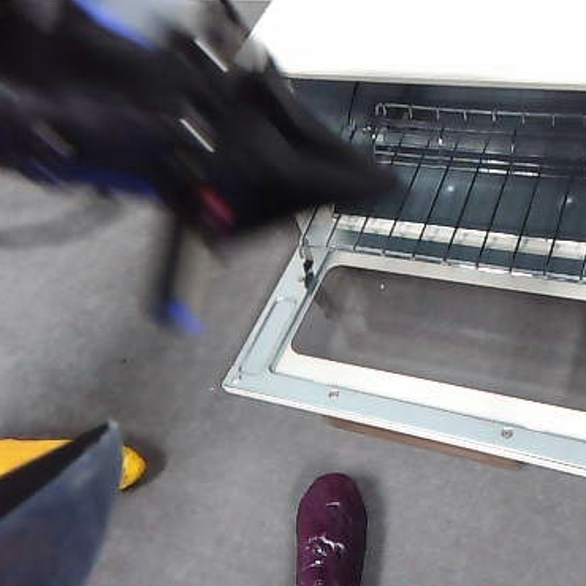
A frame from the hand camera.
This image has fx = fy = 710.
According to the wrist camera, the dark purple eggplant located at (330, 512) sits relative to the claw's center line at 211 mm down.
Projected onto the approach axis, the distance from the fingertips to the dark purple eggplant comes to 253 mm.
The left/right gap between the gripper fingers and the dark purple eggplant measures 28 mm to the left.
